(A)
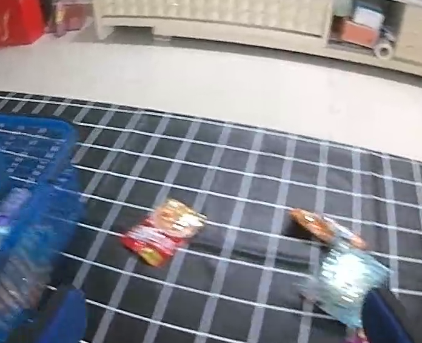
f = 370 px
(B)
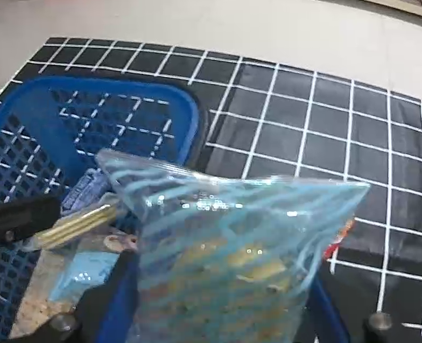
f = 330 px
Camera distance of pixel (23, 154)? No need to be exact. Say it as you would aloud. twenty-six centimetres
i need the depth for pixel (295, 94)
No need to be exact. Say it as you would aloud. thirty-eight centimetres
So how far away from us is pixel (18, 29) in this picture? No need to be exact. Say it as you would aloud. one hundred forty-one centimetres
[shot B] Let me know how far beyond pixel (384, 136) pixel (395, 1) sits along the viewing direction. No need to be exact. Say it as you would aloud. eighty-four centimetres
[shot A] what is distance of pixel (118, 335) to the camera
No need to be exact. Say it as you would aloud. thirty-four centimetres
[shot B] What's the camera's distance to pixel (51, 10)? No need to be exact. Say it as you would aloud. one hundred forty-seven centimetres
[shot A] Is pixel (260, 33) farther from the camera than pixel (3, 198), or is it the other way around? pixel (260, 33)
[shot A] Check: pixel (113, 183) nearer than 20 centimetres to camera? no
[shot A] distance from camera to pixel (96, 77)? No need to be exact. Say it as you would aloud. one hundred fifty-four centimetres
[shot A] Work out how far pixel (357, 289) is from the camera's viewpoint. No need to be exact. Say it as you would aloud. thirty-four centimetres
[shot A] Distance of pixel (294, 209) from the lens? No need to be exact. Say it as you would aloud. forty-four centimetres
